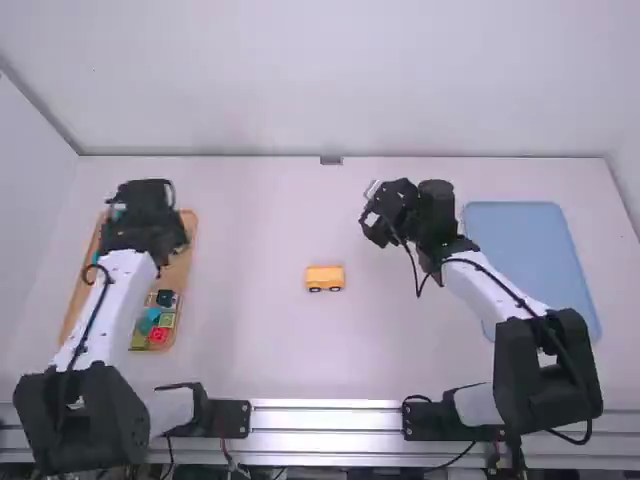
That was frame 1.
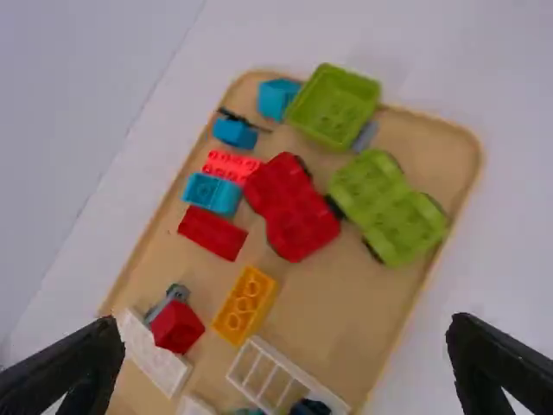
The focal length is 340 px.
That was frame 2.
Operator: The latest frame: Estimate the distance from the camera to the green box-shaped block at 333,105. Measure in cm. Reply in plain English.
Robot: The range from the camera to the green box-shaped block at 333,105 is 30.4 centimeters.
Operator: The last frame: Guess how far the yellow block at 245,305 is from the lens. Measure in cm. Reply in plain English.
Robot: Relative to the camera, the yellow block at 245,305 sits at a depth of 29.6 centimeters.
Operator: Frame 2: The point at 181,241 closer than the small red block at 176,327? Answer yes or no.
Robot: no
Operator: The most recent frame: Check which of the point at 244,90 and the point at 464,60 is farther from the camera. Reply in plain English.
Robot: Of the point at 244,90 and the point at 464,60, the one sitting further away is the point at 244,90.
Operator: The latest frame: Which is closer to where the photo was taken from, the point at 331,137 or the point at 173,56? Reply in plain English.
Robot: Between the point at 331,137 and the point at 173,56, the lens is nearest to the point at 331,137.
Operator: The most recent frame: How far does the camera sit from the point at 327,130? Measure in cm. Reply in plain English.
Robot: The point at 327,130 lies at roughly 29.8 centimeters from the camera.
